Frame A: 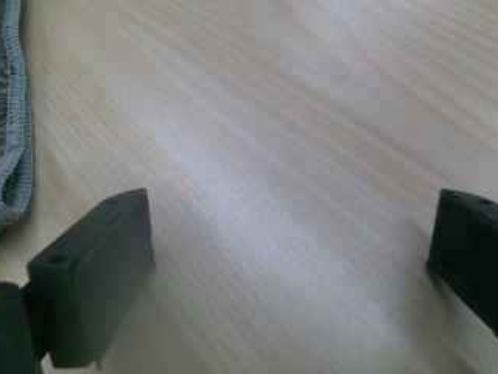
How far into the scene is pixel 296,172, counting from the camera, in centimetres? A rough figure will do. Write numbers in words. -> Twelve centimetres.
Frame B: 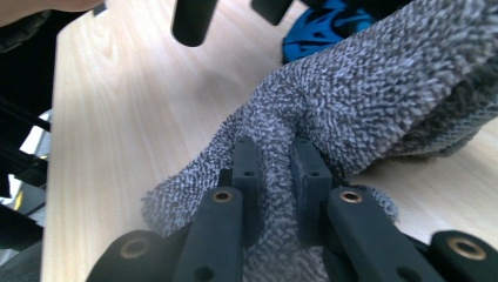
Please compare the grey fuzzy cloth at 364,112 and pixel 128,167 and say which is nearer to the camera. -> The grey fuzzy cloth at 364,112.
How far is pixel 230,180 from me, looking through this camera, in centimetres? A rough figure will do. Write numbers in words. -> Nine centimetres.
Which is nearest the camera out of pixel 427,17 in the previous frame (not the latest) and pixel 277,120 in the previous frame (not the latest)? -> Pixel 277,120 in the previous frame (not the latest).
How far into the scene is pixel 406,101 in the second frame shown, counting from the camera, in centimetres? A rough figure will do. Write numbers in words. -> Seven centimetres.
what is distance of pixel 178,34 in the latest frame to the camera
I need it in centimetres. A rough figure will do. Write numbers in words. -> Sixteen centimetres.
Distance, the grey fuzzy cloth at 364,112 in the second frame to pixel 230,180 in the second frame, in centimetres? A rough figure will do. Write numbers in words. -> Five centimetres.
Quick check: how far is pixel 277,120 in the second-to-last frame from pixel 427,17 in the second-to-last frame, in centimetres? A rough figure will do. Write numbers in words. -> Nine centimetres.
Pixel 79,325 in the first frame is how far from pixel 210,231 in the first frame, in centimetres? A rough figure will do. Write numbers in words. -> Five centimetres.
